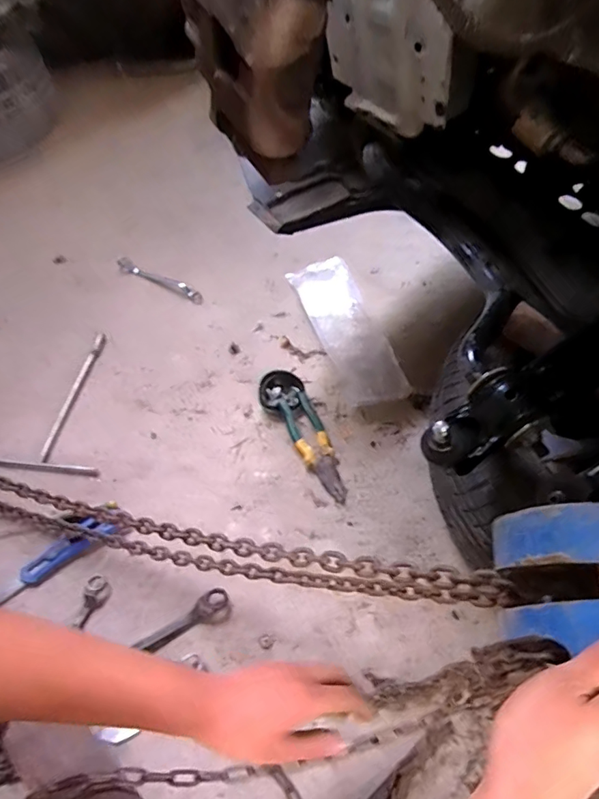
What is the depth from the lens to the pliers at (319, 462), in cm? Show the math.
Edges: (262, 376), (347, 495)
Physical size across the line of sight ≈ 23.1 cm
Size in pixels = √((347 − 262)² + (495 − 376)²) = 146 px
Focal length ≈ 480 px
Distance = focal length × physical size ÷ size in pixels = 480 × 23.1 ÷ 146 = 75.9 cm
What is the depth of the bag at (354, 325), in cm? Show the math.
Edges: (314, 263), (384, 403)
Physical size across the line of sight ≈ 29.2 cm
Size in pixels = √((384 − 314)² + (403 − 263)²) = 157 px
Distance = focal length × physical size ÷ size in pixels = 480 × 29.2 ÷ 157 = 89.3 cm
